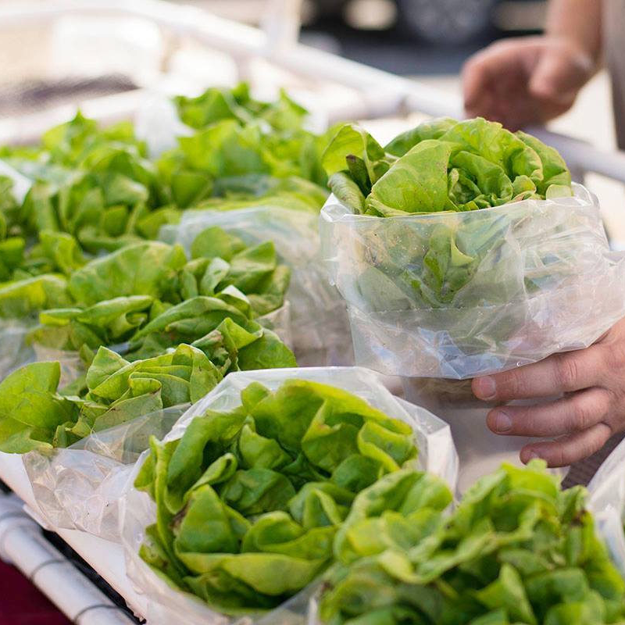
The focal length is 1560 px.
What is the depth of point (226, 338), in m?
1.199
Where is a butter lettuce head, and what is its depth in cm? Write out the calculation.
Pixel: (273, 492)
Edges: (141, 554), (408, 427)
Span in the image = √((408 − 141)² + (554 − 427)²) = 296 px
Real span ≈ 19.3 cm
Distance = focal length × real span ÷ span in the image = 1560 × 19.3 ÷ 296 = 101.7 cm
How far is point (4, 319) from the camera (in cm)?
137.4
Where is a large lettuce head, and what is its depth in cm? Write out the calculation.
Pixel: (442, 168)
Edges: (326, 169), (566, 168)
Span in the image = √((566 − 326)² + (169 − 168)²) = 240 px
Real span ≈ 17.8 cm
Distance = focal length × real span ÷ span in the image = 1560 × 17.8 ÷ 240 = 115.7 cm
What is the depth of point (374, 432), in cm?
102.1
